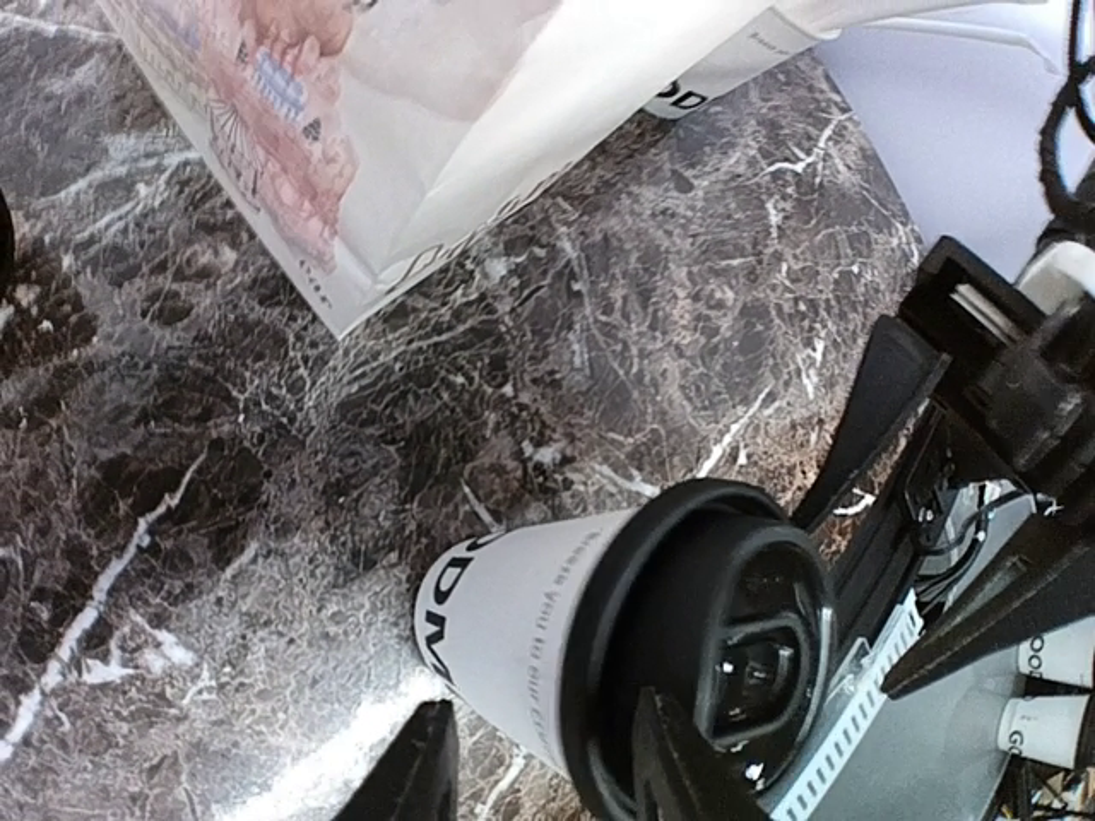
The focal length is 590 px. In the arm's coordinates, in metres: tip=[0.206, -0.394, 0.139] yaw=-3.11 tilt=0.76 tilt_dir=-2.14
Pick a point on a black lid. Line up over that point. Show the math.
Black lid: at (705, 608)
Where the gripper would land: (382, 620)
Offset right in the picture ≈ 0.029 m
Offset up in the picture ≈ 0.019 m
Picture right, in the arm's axes = (cos(yaw), sin(yaw)) = (cos(-3.11), sin(-3.11)) = (-1.000, -0.032)
Picture up, in the arm's axes = (-sin(yaw), cos(yaw)) = (0.032, -1.000)
Move = offset right * picture right + offset up * picture up = 0.029 * (-1.000, -0.032) + 0.019 * (0.032, -1.000) = (-0.028, -0.020) m
New position = tip + move = (0.206, -0.394) + (-0.028, -0.020) = (0.178, -0.414) m
Distance to move = sqrt((-0.028)^2 + (-0.020)^2) = 0.034 m
Lined up already (within 0.02 m)? 0.034 >= 0.02, so no
